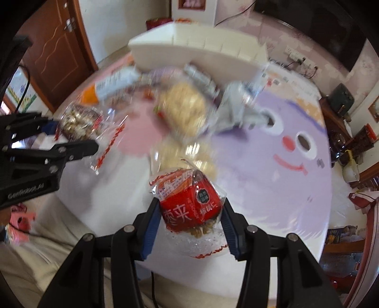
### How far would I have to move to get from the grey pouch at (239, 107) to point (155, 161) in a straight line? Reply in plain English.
As the crow flies, the grey pouch at (239, 107) to point (155, 161) is 5.6 inches.

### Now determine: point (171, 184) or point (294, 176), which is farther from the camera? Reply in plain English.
From the camera's viewpoint, the farther of point (171, 184) and point (294, 176) is point (294, 176).

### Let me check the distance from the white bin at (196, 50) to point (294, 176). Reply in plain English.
Measured in 3D, the distance from the white bin at (196, 50) to point (294, 176) is 11.2 inches.

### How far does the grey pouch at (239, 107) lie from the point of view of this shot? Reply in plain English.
Measured from the camera, the grey pouch at (239, 107) is 7.3 inches away.

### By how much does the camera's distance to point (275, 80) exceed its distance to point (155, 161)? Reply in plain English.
In this image, point (275, 80) is behind point (155, 161) by roughly 4.6 inches.

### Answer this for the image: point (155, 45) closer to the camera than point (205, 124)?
No

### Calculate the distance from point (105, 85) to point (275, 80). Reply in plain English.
Point (105, 85) and point (275, 80) are 16.7 inches apart.

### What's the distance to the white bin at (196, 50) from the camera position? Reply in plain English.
Relative to the camera, the white bin at (196, 50) sits at a depth of 8.2 inches.

